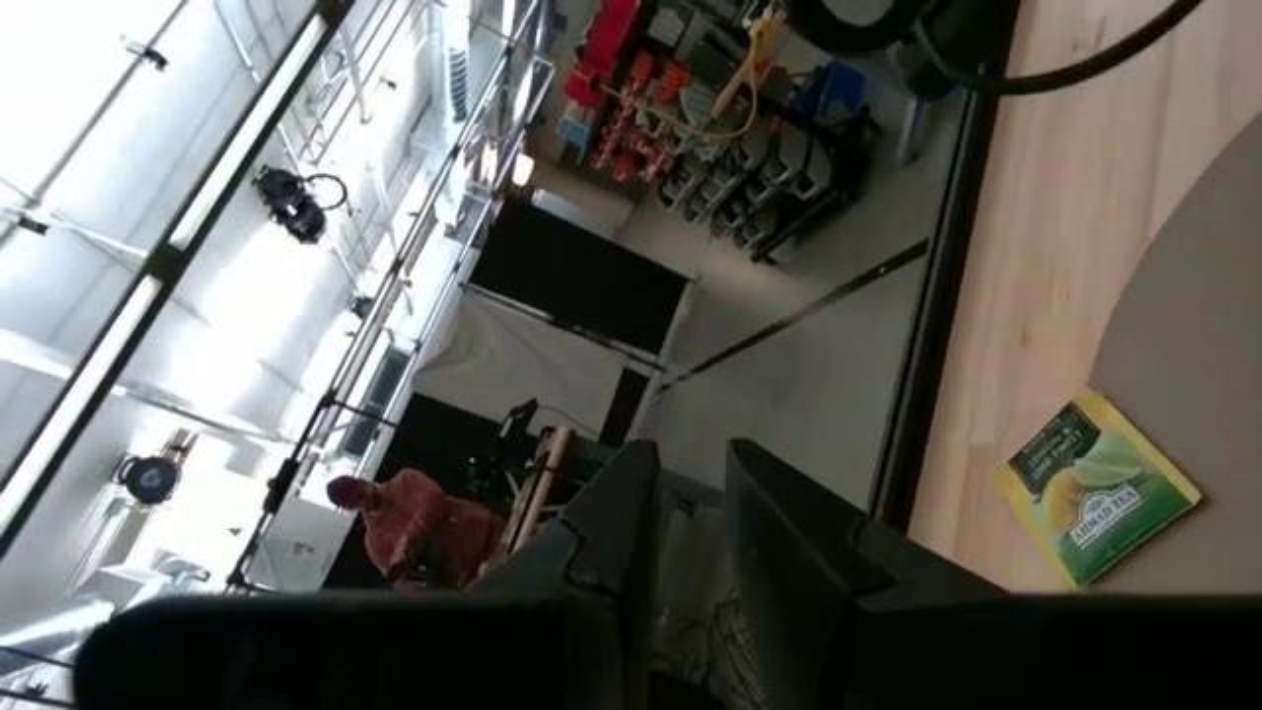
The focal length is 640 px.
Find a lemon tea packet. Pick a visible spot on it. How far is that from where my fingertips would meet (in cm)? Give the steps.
Where the fingertips would meet: pixel (695, 472), depth ≈ 11.0 cm
Lemon tea packet: pixel (1097, 492), depth ≈ 27.4 cm
Forward = object depth - fingertip depth = 27.4 - 11.0 = 16.4 cm
Right of the fingertips ≈ 19.0 cm
Down from the fingertips ≈ 3.8 cm
Total distance = sqrt(forward^2 + right^2 + down^2) = sqrt(16.4^2 + 19.0^2 + 3.8^2) = 25.4 cm
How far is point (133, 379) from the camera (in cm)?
336.3
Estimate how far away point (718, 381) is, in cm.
371.1
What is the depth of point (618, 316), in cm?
501.1
